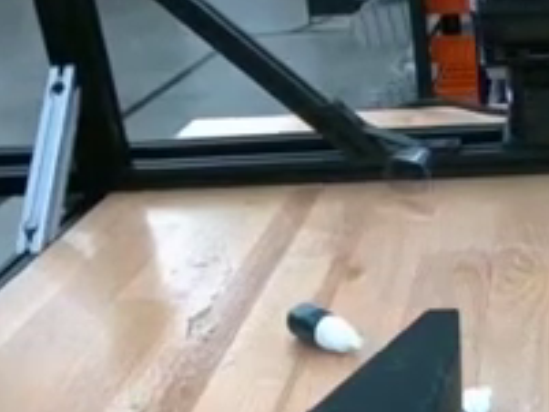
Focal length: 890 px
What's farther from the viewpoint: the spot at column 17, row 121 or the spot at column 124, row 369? That's the spot at column 17, row 121.
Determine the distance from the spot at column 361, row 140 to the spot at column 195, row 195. Close to 142 mm.
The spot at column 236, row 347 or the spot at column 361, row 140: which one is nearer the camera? Going with the spot at column 236, row 347.
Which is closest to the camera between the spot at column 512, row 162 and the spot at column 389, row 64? It looks like the spot at column 512, row 162 is nearer.
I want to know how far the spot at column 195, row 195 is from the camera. 738 mm.
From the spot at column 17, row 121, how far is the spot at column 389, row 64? Roughly 1342 mm in a straight line.
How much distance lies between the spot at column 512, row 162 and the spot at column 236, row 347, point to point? The distance is about 279 mm.
